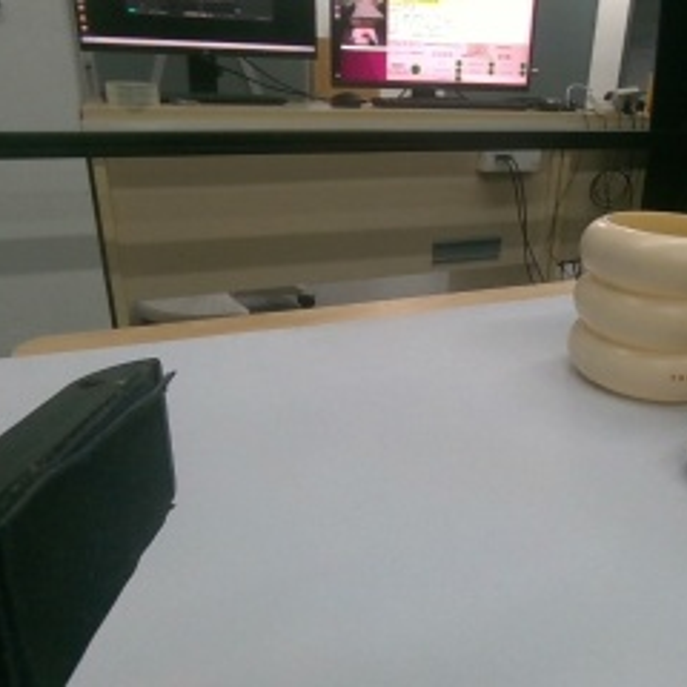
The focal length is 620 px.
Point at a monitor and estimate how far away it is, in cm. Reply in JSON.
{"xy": [422, 47], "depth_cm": 178.9}
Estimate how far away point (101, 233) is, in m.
1.339
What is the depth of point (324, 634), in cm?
20.8
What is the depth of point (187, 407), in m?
0.352
